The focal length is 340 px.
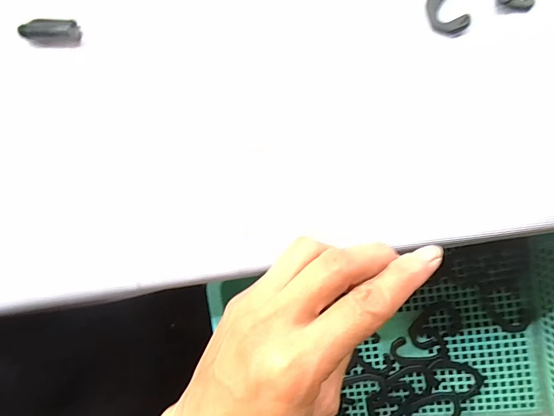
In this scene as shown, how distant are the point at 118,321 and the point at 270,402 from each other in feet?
1.72

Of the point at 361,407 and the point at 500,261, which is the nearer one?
the point at 500,261

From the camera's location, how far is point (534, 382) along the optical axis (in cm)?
32.4

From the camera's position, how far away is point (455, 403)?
333 millimetres

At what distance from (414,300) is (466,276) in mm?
54

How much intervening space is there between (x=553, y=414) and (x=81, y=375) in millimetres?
565

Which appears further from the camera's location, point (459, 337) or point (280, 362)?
point (459, 337)

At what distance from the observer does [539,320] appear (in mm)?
313

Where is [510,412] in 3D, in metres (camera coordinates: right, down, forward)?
(0.227, 0.199, 0.329)

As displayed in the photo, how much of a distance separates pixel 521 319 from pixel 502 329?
0.062ft

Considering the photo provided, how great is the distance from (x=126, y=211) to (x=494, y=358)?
0.88 metres

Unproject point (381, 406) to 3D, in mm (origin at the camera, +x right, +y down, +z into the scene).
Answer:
(107, 205, 348)

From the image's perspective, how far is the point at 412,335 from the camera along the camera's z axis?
337 millimetres

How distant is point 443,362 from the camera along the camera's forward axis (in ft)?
1.09

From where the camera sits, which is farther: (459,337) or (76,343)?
(76,343)

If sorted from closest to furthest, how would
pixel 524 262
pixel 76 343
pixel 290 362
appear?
pixel 290 362 < pixel 524 262 < pixel 76 343

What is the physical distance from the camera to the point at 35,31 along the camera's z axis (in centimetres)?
22.0

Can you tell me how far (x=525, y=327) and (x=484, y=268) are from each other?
0.07 meters

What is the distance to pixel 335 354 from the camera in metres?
0.13

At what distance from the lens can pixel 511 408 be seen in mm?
329

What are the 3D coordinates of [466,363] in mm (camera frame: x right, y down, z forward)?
(186, 153, 331)

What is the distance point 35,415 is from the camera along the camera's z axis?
0.40 metres

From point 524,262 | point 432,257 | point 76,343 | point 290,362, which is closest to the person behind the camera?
point 290,362
